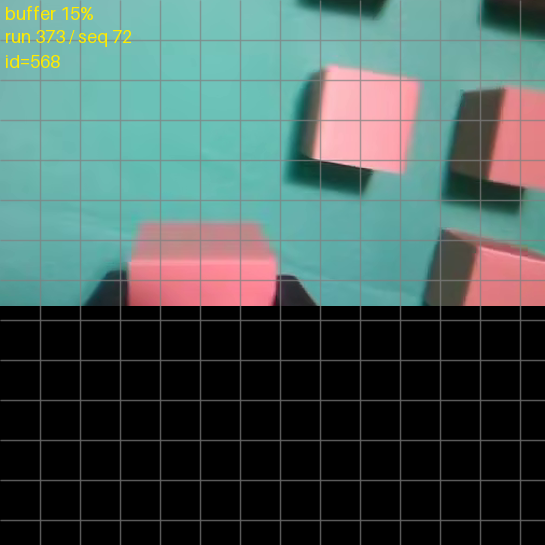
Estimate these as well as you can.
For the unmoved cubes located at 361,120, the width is 3.6 cm.
